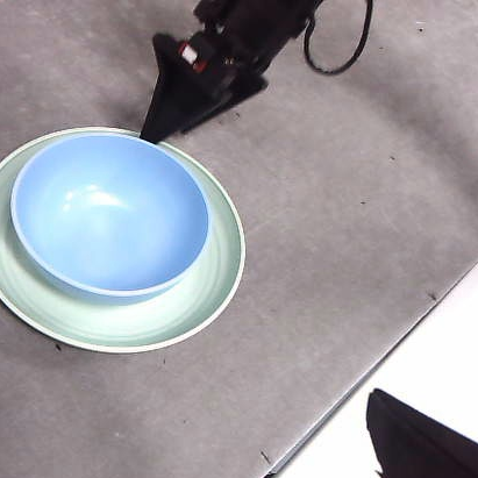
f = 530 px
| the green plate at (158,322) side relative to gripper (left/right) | Left |
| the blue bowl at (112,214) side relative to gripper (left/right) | Left |
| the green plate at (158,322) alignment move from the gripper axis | Left by 12 mm, then down by 94 mm |
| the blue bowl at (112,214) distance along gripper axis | 312 mm |
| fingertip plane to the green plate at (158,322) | 246 mm |
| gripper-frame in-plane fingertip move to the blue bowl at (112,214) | Left by 51 mm, then down by 29 mm |
